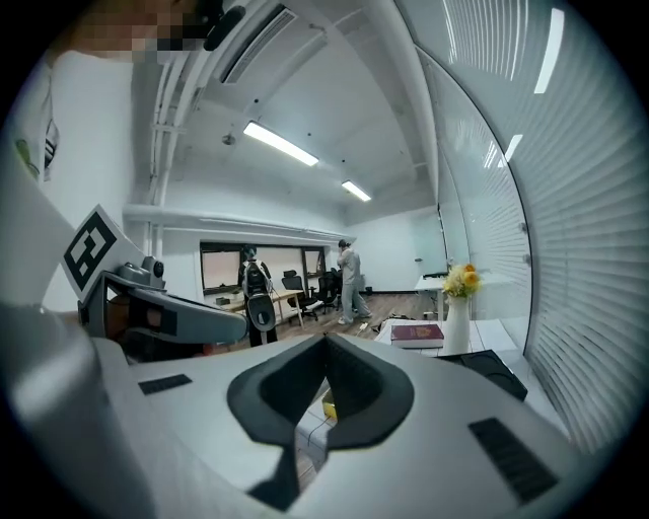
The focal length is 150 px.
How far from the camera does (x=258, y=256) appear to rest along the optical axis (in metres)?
3.28

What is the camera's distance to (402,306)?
325.8cm

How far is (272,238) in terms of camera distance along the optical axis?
10.988ft

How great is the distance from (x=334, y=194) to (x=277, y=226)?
2.42 m

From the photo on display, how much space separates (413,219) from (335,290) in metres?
3.04

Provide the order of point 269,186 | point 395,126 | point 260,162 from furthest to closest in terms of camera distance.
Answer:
point 269,186 → point 260,162 → point 395,126

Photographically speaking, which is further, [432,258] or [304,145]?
[432,258]

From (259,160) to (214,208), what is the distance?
1.26 meters

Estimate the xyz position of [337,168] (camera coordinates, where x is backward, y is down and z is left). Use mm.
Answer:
(-3325, -2146, -239)

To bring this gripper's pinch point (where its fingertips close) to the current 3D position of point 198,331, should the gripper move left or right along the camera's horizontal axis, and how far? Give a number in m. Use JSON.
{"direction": "left", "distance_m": 0.097}

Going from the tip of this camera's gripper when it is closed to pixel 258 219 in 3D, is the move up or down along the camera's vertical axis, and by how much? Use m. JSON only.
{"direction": "up", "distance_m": 0.760}

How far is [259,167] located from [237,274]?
228.1 centimetres

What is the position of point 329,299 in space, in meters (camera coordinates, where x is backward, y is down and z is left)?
(-3.528, 0.945, -0.047)

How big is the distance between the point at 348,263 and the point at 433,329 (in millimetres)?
2287

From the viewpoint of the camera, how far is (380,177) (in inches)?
152.66

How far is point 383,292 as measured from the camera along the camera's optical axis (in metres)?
4.58

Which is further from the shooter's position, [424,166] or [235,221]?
[424,166]

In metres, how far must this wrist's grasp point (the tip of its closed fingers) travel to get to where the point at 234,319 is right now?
0.08

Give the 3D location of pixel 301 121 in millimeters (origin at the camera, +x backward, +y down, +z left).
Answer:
(-1917, -2174, 398)

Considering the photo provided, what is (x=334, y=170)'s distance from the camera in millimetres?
3386

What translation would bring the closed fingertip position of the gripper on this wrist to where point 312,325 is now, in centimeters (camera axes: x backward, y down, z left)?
(-276.3, 125.7, 27.2)

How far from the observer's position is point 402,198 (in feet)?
14.05

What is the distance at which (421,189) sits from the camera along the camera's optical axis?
3896 mm

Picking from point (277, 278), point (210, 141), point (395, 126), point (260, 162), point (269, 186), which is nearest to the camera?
point (210, 141)

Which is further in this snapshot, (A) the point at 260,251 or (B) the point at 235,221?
(A) the point at 260,251

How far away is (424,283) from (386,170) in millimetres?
3129

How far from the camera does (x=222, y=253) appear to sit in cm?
273.0
